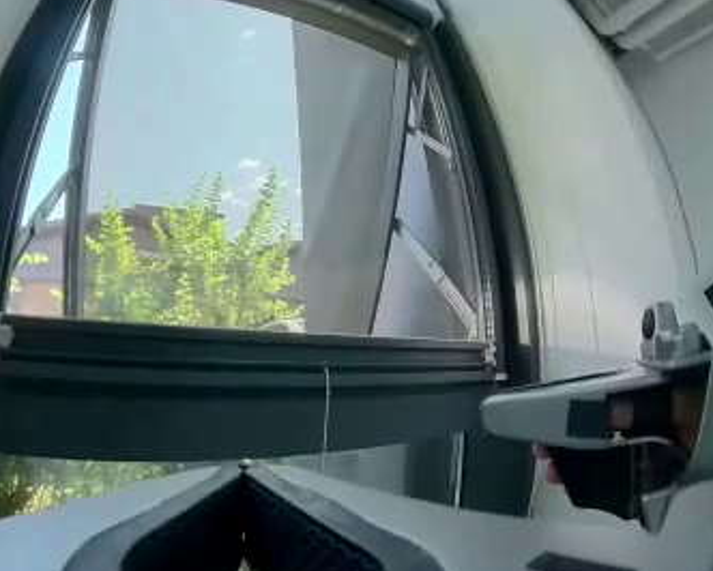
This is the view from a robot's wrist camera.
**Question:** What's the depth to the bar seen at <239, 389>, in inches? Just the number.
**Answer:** 11.4

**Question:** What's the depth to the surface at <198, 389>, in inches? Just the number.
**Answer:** 10.5

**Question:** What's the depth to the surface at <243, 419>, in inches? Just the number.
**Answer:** 11.3

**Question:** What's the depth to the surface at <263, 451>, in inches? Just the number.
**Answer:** 11.6

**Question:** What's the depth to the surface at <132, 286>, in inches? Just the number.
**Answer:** 19.2

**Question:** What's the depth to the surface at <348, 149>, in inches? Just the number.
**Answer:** 27.4

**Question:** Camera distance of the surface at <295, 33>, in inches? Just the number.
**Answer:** 24.0

